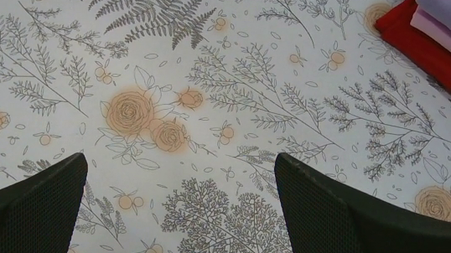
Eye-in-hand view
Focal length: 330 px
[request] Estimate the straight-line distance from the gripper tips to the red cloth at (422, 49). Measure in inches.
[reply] 10.9 inches
